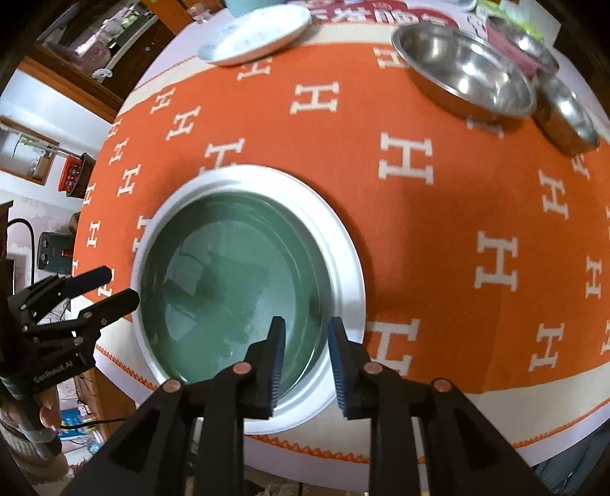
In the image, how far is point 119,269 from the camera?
22.9 centimetres

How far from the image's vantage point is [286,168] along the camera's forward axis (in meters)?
0.187

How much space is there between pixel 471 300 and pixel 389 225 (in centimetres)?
8.7

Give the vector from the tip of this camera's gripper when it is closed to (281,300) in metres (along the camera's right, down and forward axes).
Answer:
(-0.019, -0.009, 0.038)

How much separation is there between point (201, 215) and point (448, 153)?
22.2cm

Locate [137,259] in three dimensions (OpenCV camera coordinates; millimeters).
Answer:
(-175, -3, 196)

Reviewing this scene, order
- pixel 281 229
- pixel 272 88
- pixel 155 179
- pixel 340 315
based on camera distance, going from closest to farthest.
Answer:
pixel 340 315
pixel 281 229
pixel 272 88
pixel 155 179

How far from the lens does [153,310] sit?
192mm

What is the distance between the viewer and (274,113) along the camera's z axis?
0.198 m

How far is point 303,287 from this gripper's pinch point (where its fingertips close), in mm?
39

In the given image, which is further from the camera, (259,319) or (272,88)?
(272,88)

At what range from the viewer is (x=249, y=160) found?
196mm

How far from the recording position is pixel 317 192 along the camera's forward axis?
17.8cm

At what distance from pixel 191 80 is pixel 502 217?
43.5 centimetres

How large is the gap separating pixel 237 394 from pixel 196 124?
28.5 cm

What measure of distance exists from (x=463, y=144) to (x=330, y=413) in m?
0.253

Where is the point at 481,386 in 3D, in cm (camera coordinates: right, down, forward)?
(14.3, 10.1, 12.9)

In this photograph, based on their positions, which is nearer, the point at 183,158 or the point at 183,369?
the point at 183,369

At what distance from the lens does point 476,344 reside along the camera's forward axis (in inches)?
5.35

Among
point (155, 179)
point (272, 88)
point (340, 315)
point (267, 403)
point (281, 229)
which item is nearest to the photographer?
point (267, 403)

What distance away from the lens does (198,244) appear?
0.191 metres

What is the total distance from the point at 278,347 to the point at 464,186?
18.1 cm

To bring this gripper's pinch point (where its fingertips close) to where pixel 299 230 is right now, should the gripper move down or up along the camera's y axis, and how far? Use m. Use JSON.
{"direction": "up", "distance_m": 0.059}

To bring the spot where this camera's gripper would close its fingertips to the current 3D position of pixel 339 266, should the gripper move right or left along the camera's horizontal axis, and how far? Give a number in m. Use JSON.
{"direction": "right", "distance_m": 0.020}

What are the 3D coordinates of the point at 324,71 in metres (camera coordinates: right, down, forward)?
(0.020, -0.211, 0.192)

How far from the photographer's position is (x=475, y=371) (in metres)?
0.133

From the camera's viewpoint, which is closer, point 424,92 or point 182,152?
point 424,92
